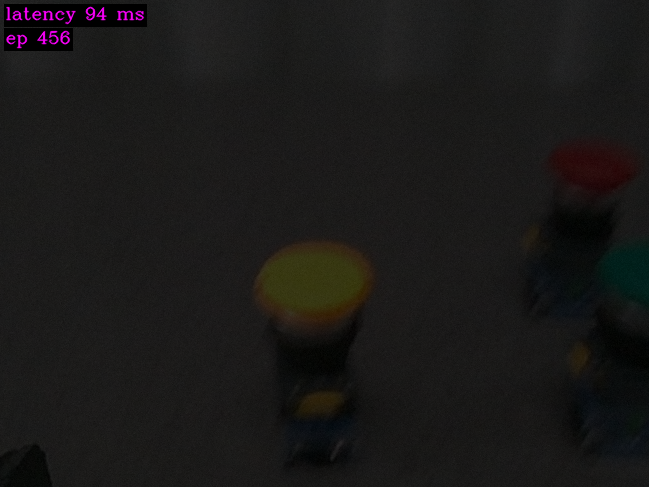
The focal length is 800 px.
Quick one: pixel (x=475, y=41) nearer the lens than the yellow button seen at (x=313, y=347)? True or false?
false
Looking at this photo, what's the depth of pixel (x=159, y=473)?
In this image, the depth of pixel (x=159, y=473) is roughly 28.5 centimetres.
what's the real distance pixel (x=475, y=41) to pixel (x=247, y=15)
The segment joining pixel (x=475, y=41) and pixel (x=247, y=15) has a length of 19.0 centimetres.
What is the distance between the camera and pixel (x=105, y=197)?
The scene depth at pixel (x=105, y=197) is 48.0 centimetres.
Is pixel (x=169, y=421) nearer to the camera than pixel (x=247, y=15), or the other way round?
Of pixel (x=247, y=15) and pixel (x=169, y=421), the shallower in depth is pixel (x=169, y=421).
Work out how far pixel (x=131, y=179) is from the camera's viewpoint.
From the lens, pixel (x=131, y=179) is about 50.4 centimetres away.
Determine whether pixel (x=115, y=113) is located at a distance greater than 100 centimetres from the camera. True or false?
false
